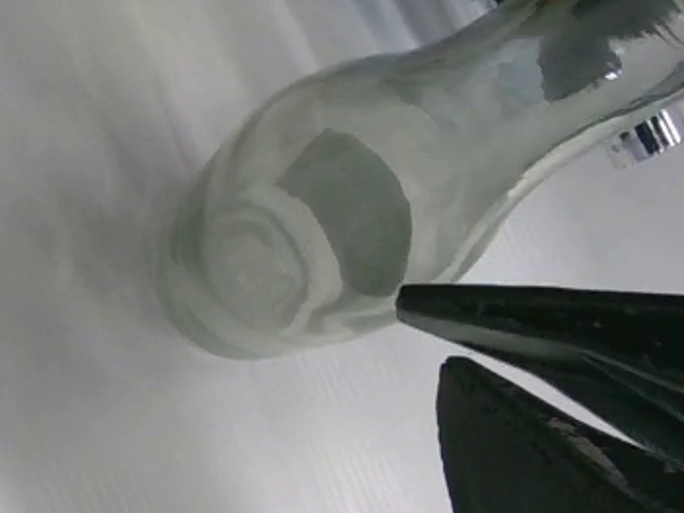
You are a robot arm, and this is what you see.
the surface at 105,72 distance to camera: 38.0cm
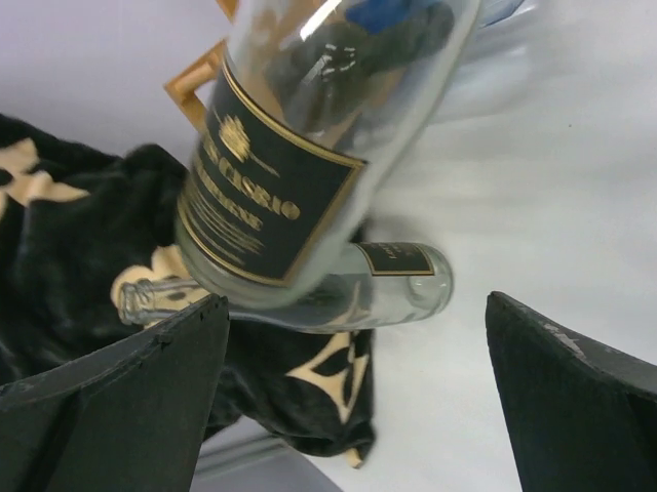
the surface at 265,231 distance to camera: 19.0cm
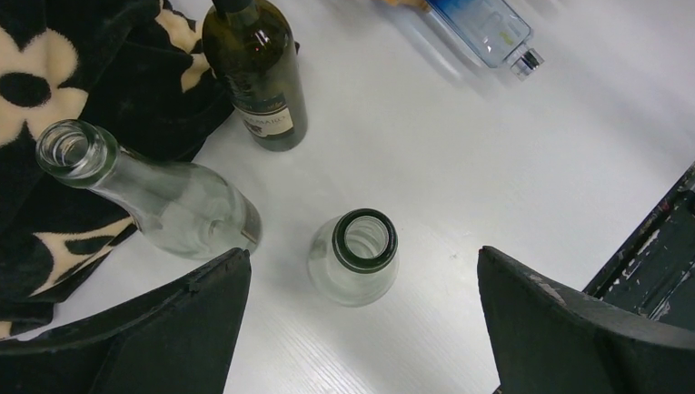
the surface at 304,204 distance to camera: 48.8cm
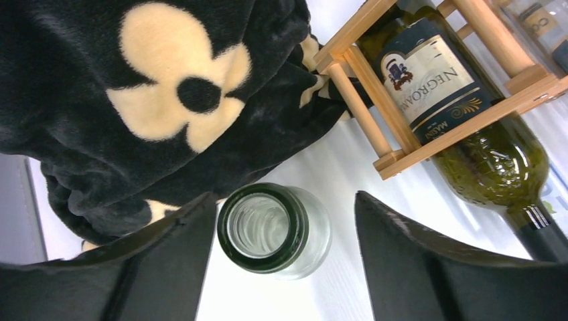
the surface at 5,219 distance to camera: 40.5cm
